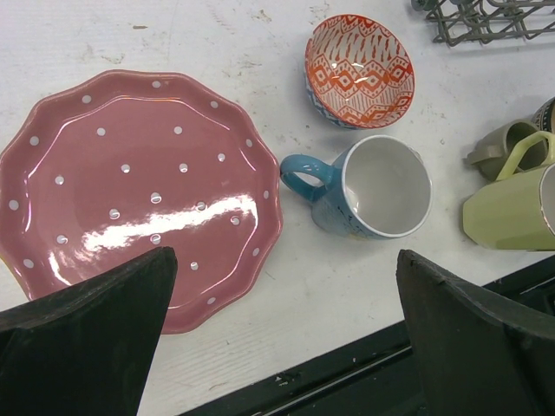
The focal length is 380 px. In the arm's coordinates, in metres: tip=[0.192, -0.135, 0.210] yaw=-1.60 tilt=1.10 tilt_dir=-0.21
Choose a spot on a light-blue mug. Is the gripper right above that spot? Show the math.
Light-blue mug: at (372, 197)
Going straight down, the gripper lands at: (225, 267)
Error right in the image ≈ 0.141 m
Error up in the image ≈ 0.071 m
Image right, in the arm's axes = (cos(yaw), sin(yaw)) = (cos(-1.60), sin(-1.60)) = (-0.029, -1.000)
Image up, in the arm's axes = (-sin(yaw), cos(yaw)) = (1.000, -0.029)
Move = error right · image right + error up · image up = 0.141 · (-0.029, -1.000) + 0.071 · (1.000, -0.029) = (0.067, -0.143) m
New position = tip + move = (0.192, -0.135) + (0.067, -0.143) = (0.259, -0.278) m
Length of the move = √(0.067² + (-0.143)²) = 0.158 m
Lined up (within 0.02 m)? 0.158 ≥ 0.02, so no
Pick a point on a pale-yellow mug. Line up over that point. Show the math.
Pale-yellow mug: at (523, 216)
Going straight down, the gripper lands at: (225, 267)
Error right in the image ≈ 0.269 m
Error up in the image ≈ 0.053 m
Image right, in the arm's axes = (cos(yaw), sin(yaw)) = (cos(-1.60), sin(-1.60)) = (-0.029, -1.000)
Image up, in the arm's axes = (-sin(yaw), cos(yaw)) = (1.000, -0.029)
Move = error right · image right + error up · image up = 0.269 · (-0.029, -1.000) + 0.053 · (1.000, -0.029) = (0.045, -0.271) m
New position = tip + move = (0.192, -0.135) + (0.045, -0.271) = (0.237, -0.406) m
Length of the move = √(0.045² + (-0.271)²) = 0.275 m
Lined up before moving (within 0.02 m)? 0.275 ≥ 0.02, so no
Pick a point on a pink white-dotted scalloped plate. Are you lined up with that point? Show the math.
Pink white-dotted scalloped plate: at (135, 169)
Going straight down, the gripper lands at: (225, 267)
Error right in the image ≈ -0.070 m
Error up in the image ≈ 0.072 m
Image right, in the arm's axes = (cos(yaw), sin(yaw)) = (cos(-1.60), sin(-1.60)) = (-0.029, -1.000)
Image up, in the arm's axes = (-sin(yaw), cos(yaw)) = (1.000, -0.029)
Move = error right · image right + error up · image up = -0.070 · (-0.029, -1.000) + 0.072 · (1.000, -0.029) = (0.074, 0.068) m
New position = tip + move = (0.192, -0.135) + (0.074, 0.068) = (0.266, -0.067) m
Length of the move = √(0.074² + 0.068²) = 0.100 m
Lined up (within 0.02 m)? 0.100 ≥ 0.02, so no
